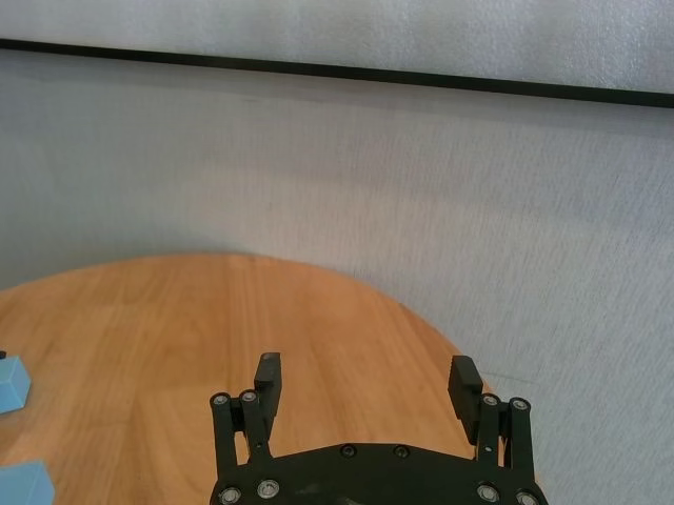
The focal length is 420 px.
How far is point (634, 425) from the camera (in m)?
0.529
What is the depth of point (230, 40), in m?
0.435
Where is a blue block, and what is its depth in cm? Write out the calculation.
Location: (15, 381)
Opposite edges: (15, 357), (15, 409)
Span in the image = 409 − 357 = 52 px
Physical span ≈ 4.1 cm
Distance from the camera = focal length × physical span / span in the image = 420 × 4.1 / 52 = 33.1 cm
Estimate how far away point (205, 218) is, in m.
0.574
